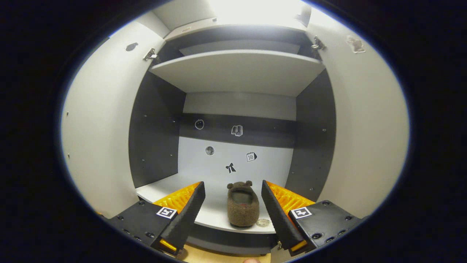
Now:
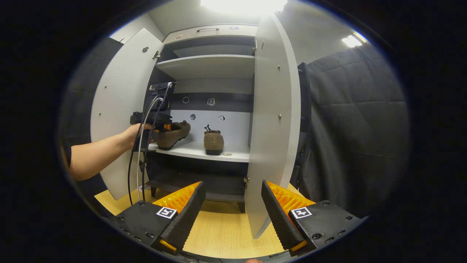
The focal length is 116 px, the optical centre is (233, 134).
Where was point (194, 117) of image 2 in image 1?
[211, 150]
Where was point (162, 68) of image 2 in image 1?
[161, 74]
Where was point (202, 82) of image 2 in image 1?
[224, 98]
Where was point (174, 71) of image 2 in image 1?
[180, 79]
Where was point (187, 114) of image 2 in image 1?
[202, 146]
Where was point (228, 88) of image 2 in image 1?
[263, 110]
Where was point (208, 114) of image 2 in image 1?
[232, 148]
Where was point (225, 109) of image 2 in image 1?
[257, 142]
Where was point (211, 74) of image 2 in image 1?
[237, 87]
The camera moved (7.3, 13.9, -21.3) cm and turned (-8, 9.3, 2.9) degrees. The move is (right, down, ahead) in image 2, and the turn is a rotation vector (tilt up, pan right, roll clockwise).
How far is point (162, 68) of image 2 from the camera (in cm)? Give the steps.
In image 1: (161, 74)
Lens distortion: too large to triangulate
Estimated depth ≈ 43.2 cm
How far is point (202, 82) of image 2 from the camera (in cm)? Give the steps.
In image 1: (224, 98)
Lens distortion: too large to triangulate
Estimated depth ≈ 65.6 cm
